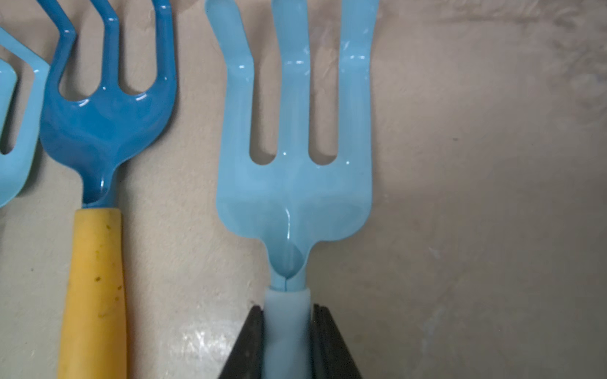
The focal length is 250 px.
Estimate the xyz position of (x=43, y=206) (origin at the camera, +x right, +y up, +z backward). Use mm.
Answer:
(-149, -9, -132)

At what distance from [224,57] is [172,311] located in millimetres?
118

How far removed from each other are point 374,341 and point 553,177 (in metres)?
0.095

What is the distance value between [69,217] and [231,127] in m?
0.107

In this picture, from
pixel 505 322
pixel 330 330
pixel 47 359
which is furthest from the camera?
pixel 47 359

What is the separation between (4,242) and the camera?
133 mm

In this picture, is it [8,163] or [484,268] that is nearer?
[484,268]

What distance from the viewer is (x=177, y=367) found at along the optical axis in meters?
0.116

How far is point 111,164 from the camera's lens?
11.5 centimetres

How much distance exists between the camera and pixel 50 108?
11.8cm

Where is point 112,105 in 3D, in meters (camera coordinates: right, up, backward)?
(-0.098, 0.041, -0.121)

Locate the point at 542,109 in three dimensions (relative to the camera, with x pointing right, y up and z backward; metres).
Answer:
(0.097, 0.031, -0.107)

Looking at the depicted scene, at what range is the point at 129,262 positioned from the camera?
0.122 metres

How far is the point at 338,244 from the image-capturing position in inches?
4.36

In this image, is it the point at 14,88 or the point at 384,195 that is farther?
the point at 14,88

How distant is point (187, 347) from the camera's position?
0.382ft

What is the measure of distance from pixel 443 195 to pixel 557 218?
0.138 ft

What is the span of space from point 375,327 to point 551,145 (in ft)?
0.326

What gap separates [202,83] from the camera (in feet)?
0.405

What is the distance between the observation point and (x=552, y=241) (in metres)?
0.103

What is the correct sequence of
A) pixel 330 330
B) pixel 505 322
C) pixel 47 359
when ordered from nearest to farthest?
pixel 330 330 → pixel 505 322 → pixel 47 359

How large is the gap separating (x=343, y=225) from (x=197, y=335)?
0.086 m

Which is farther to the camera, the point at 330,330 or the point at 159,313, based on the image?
the point at 159,313
